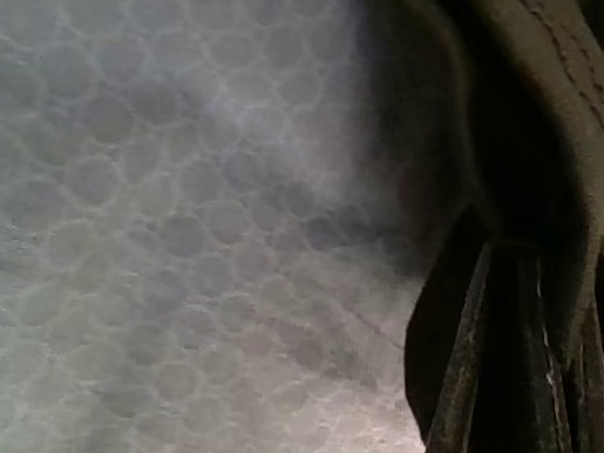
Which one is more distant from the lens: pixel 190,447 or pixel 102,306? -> Pixel 190,447
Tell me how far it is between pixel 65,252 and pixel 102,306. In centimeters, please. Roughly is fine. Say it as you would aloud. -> One centimetre
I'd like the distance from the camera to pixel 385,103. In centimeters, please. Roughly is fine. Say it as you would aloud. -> Fourteen centimetres
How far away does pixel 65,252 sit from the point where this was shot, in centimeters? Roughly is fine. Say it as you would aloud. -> Eleven centimetres
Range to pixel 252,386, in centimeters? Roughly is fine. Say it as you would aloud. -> Fourteen centimetres
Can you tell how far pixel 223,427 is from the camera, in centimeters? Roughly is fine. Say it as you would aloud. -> Fourteen centimetres
